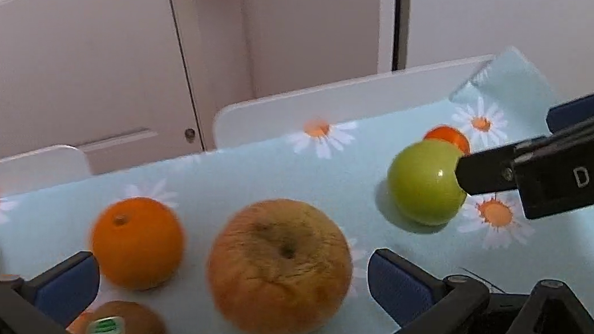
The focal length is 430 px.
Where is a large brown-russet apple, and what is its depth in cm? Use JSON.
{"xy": [278, 264], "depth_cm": 18.7}
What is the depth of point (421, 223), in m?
0.263
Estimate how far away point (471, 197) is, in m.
0.271
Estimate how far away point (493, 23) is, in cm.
40.8
